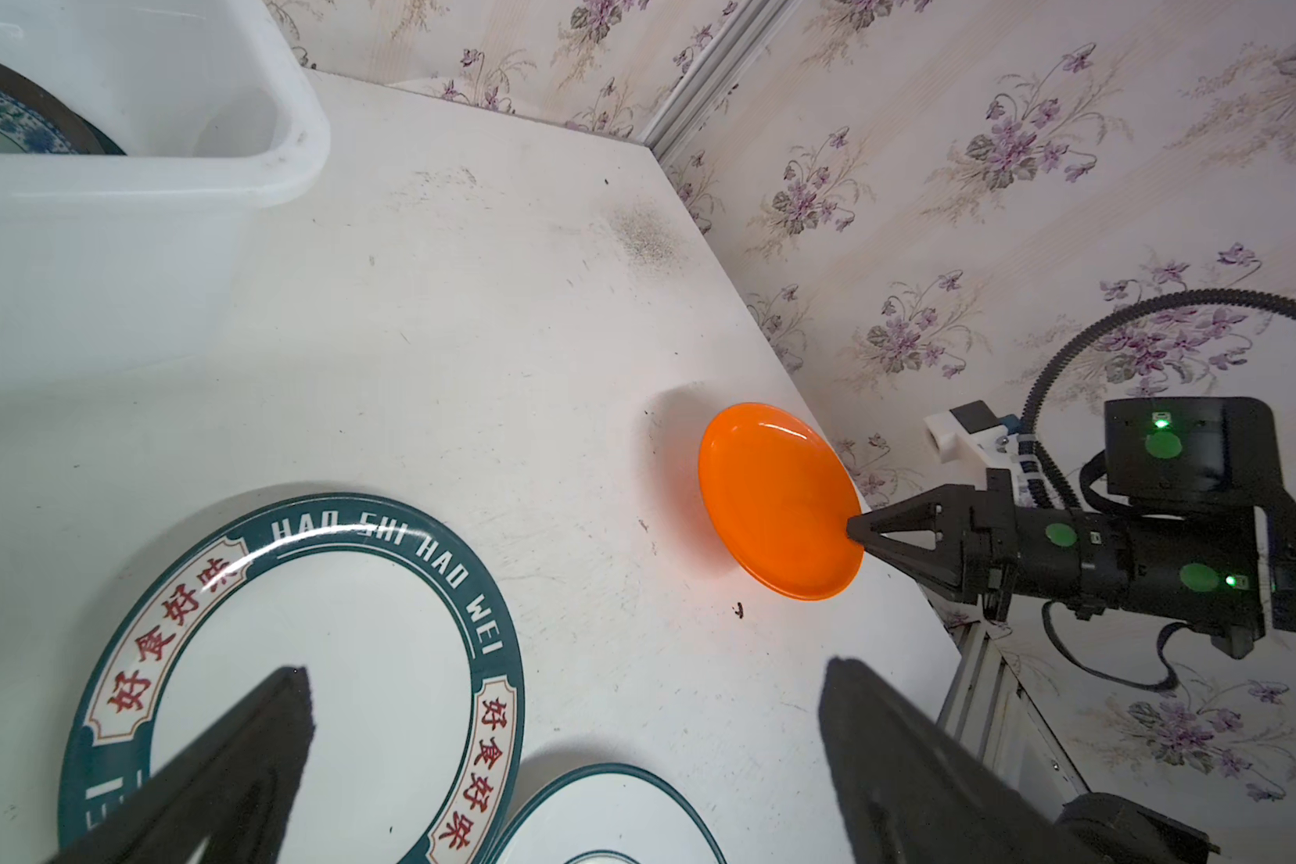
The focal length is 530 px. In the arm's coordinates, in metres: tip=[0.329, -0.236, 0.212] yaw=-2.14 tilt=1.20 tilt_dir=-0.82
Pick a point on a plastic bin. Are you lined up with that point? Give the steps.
Plastic bin: at (15, 269)
Where the gripper would land if lowered straight down: (333, 770)
Offset right in the picture ≈ -0.147 m
Offset up in the picture ≈ 0.111 m
Picture right, in the arm's axes = (cos(yaw), sin(yaw)) = (cos(-2.14), sin(-2.14)) = (-0.539, -0.842)
Picture up, in the arm's axes = (-sin(yaw), cos(yaw)) = (0.842, -0.539)
Move = offset right × picture right + offset up × picture up = -0.147 × (-0.539, -0.842) + 0.111 × (0.842, -0.539) = (0.173, 0.064) m
Goal = tip + move = (0.329, -0.236) + (0.173, 0.064) = (0.502, -0.172) m
Distance to move = √(0.173² + 0.064²) = 0.184 m
Lined up (within 0.02 m)? 0.184 ≥ 0.02, so no
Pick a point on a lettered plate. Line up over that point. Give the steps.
Lettered plate: at (339, 585)
Where the gripper would land if lowered straight down: (333, 770)
Offset right in the picture ≈ -0.016 m
Offset up in the picture ≈ 0.071 m
Picture right, in the arm's axes = (cos(yaw), sin(yaw)) = (cos(-2.14), sin(-2.14)) = (-0.539, -0.842)
Picture up, in the arm's axes = (-sin(yaw), cos(yaw)) = (0.842, -0.539)
Move = offset right × picture right + offset up × picture up = -0.016 × (-0.539, -0.842) + 0.071 × (0.842, -0.539) = (0.068, -0.025) m
Goal = tip + move = (0.329, -0.236) + (0.068, -0.025) = (0.397, -0.261) m
Distance to move = √(0.068² + (-0.025)²) = 0.072 m
Lined up to begin with (within 0.02 m)? 0.072 ≥ 0.02, so no
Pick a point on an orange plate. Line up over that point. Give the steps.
Orange plate: at (777, 484)
Where the gripper would land if lowered straight down: (333, 770)
Offset right in the picture ≈ 0.300 m
Offset up in the picture ≈ 0.194 m
Picture right, in the arm's axes = (cos(yaw), sin(yaw)) = (cos(-2.14), sin(-2.14)) = (-0.539, -0.842)
Picture up, in the arm's axes = (-sin(yaw), cos(yaw)) = (0.842, -0.539)
Move = offset right × picture right + offset up × picture up = 0.300 × (-0.539, -0.842) + 0.194 × (0.842, -0.539) = (0.002, -0.357) m
Goal = tip + move = (0.329, -0.236) + (0.002, -0.357) = (0.331, -0.593) m
Distance to move = √(0.002² + (-0.357)²) = 0.357 m
Lined up to begin with (within 0.02 m)? 0.357 ≥ 0.02, so no
